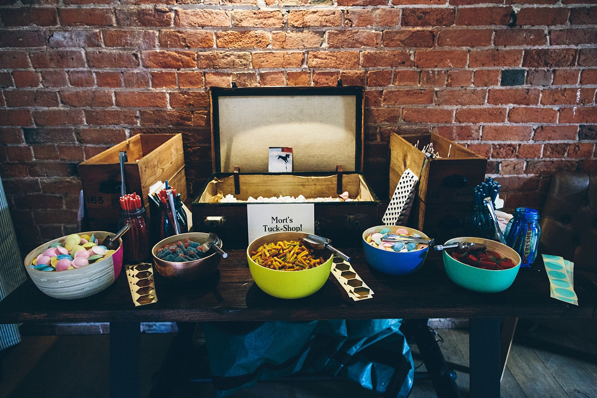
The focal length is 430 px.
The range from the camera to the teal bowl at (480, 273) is 1.055 meters.
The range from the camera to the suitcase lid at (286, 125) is 1.636 meters.
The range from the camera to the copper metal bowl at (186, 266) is 1.083 meters.
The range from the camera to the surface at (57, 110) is 1.651 meters.
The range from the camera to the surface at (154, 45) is 1.579 meters.
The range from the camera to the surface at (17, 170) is 1.709 meters.
